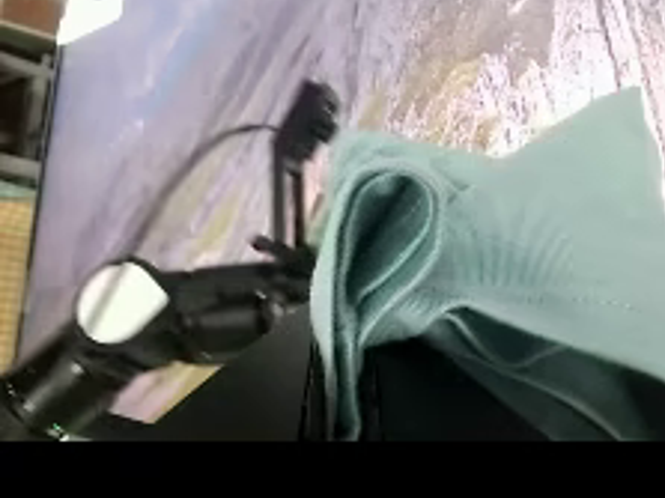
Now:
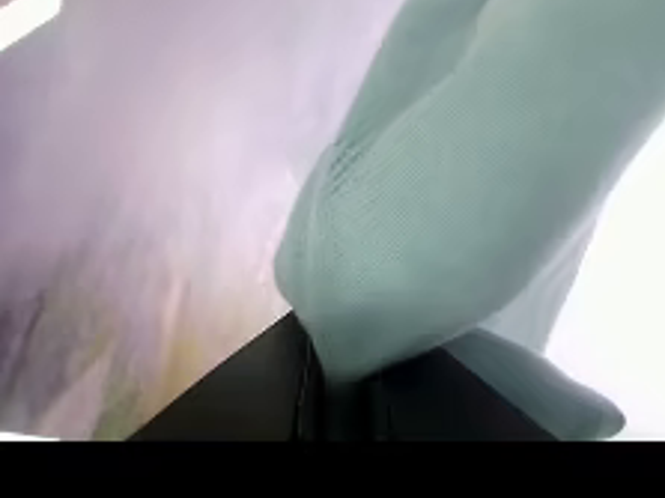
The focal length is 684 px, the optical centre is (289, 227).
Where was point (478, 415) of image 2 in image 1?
on the gripper
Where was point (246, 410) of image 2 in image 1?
on the gripper
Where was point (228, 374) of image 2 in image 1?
on the gripper
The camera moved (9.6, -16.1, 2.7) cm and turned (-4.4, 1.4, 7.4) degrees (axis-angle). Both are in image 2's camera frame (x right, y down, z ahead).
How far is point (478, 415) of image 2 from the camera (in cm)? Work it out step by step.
Same point in image 1: it moves with the camera, so can't triangulate
Depth by eye ≈ 11.0 cm
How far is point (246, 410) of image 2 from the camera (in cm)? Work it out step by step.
Same point in image 1: it moves with the camera, so can't triangulate
Depth by eye ≈ 11.2 cm
